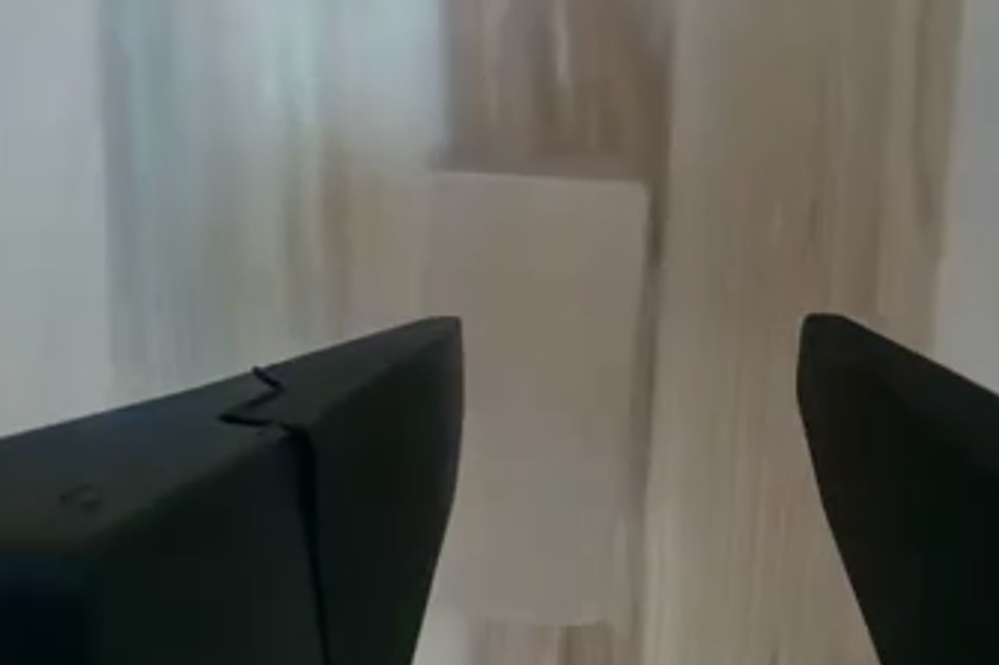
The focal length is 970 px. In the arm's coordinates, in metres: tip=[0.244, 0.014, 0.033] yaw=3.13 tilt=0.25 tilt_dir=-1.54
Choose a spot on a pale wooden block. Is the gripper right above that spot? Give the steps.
Pale wooden block: at (538, 240)
Going straight down, the gripper lands at: (611, 290)
Gap right in the image ~ -0.011 m
Gap up in the image ~ 0.009 m
Image right, in the arm's axes = (cos(yaw), sin(yaw)) = (cos(3.13), sin(3.13)) = (-1.000, 0.012)
Image up, in the arm's axes = (-sin(yaw), cos(yaw)) = (-0.012, -1.000)
Move = gap right * image right + gap up * image up = -0.011 * (-1.000, 0.012) + 0.009 * (-0.012, -1.000) = (0.011, -0.009) m
Target = tip + move = (0.244, 0.014) + (0.011, -0.009) = (0.255, 0.005) m
Length of the move = sqrt(0.011**2 + (-0.009)**2) = 0.014 m
Lined up (within 0.02 m)? 0.014 < 0.02, so yes
